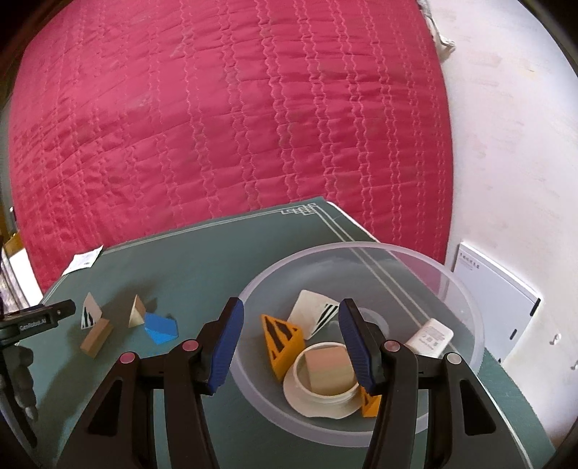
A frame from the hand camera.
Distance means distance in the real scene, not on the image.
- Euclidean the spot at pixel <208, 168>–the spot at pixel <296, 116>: 24.4 cm
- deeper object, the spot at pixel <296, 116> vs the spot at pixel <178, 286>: the spot at pixel <296, 116>
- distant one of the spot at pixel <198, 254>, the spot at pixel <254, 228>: the spot at pixel <254, 228>
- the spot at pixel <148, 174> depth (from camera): 46.1 cm
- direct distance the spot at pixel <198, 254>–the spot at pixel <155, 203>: 24.7 cm
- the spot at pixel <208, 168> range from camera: 48.9 cm
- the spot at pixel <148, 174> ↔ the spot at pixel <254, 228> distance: 32.1 cm
